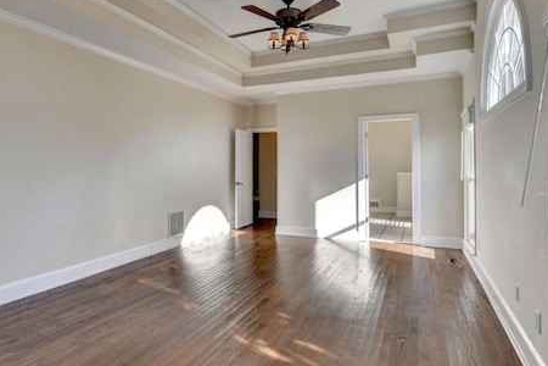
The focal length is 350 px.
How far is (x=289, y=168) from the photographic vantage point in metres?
6.56

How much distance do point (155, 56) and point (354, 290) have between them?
12.0ft

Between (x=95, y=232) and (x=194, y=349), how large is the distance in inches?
90.5

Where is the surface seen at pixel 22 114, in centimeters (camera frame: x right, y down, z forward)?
(-246, -67, 322)

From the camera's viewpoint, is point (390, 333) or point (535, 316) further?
point (390, 333)

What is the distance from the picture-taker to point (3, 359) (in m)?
2.27

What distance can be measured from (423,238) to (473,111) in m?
2.20

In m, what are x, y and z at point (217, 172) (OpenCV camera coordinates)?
(-1.09, -0.20, 6.55)

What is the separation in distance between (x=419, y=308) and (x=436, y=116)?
3.37 m

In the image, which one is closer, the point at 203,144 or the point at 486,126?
the point at 486,126

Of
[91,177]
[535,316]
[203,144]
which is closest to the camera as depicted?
[535,316]

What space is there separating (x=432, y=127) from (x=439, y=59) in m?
1.21

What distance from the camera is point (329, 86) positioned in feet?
20.1

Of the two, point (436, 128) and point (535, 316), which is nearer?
point (535, 316)

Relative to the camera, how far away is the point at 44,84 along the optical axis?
11.2ft

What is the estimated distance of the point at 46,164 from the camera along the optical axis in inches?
137

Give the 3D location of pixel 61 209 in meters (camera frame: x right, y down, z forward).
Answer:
(-2.31, 0.28, 3.64)

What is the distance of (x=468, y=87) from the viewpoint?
4824 mm

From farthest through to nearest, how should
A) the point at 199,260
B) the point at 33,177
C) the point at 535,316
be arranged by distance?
1. the point at 199,260
2. the point at 33,177
3. the point at 535,316

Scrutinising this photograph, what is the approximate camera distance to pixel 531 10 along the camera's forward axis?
85.3 inches

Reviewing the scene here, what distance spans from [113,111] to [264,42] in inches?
93.3

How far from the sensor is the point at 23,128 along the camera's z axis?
3236mm

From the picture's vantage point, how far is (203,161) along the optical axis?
242 inches
